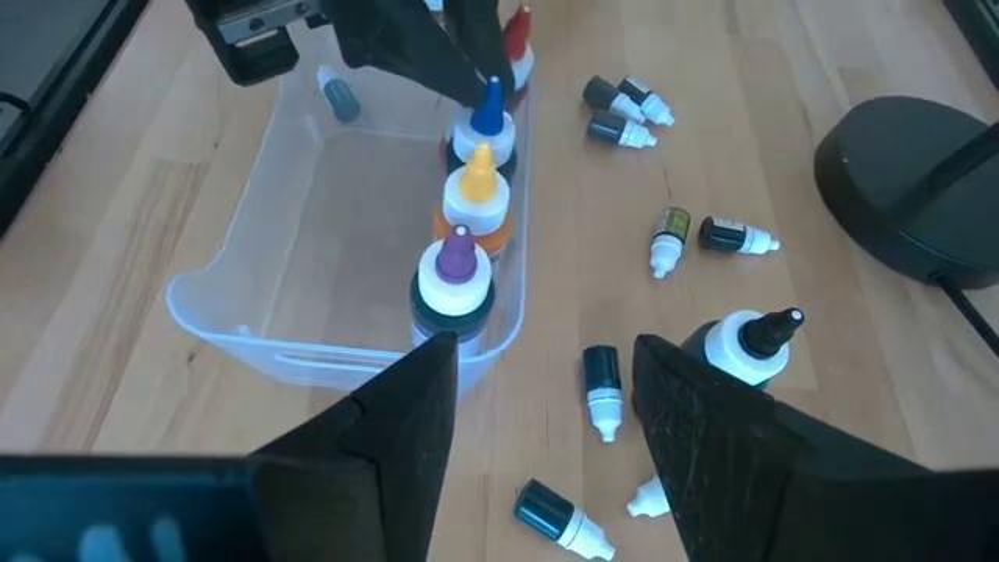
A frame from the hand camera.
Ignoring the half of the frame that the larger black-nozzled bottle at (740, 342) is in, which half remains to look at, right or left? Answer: Left.
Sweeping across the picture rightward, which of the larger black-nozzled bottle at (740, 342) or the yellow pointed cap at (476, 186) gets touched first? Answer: The yellow pointed cap.
